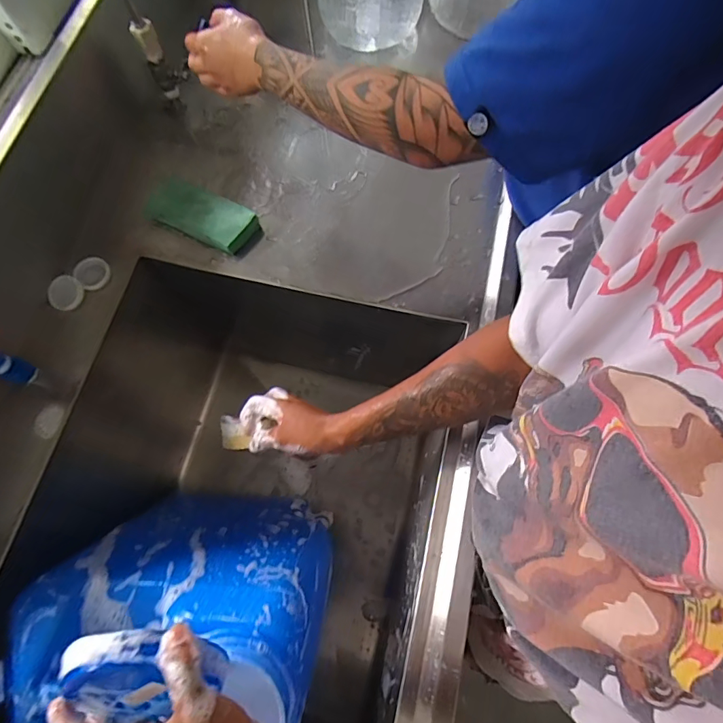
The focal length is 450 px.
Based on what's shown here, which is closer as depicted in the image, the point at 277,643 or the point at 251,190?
the point at 277,643

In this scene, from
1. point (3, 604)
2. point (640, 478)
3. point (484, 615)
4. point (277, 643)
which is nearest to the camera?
point (640, 478)

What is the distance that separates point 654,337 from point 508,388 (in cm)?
21.3

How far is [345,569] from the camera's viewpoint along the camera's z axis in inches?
33.38

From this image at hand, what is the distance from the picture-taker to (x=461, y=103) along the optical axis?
37.8 centimetres

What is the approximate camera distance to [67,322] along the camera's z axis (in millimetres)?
590

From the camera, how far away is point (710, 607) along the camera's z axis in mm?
187

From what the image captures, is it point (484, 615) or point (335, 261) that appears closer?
point (484, 615)

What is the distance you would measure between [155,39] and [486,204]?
49.9cm

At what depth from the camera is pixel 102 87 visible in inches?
24.58

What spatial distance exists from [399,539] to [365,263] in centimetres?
56.2

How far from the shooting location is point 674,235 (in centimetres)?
19.4

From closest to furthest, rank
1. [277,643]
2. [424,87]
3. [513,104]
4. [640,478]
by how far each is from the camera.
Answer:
[640,478] → [513,104] → [424,87] → [277,643]

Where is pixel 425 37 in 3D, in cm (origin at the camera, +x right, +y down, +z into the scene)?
(10.9, -55.4, 76.1)

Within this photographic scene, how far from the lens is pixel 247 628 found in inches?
17.80

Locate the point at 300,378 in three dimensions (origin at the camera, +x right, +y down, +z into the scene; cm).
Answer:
(-13.4, 3.6, 96.9)

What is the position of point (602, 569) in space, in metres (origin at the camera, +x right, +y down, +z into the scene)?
(0.136, 0.118, 0.252)

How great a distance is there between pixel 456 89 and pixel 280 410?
0.368m

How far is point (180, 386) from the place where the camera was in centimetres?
121.6

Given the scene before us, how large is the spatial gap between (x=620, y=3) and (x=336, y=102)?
0.822 feet

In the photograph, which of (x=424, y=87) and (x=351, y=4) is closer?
(x=424, y=87)

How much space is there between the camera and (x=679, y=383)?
0.195 meters

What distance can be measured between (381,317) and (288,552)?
1.099 feet
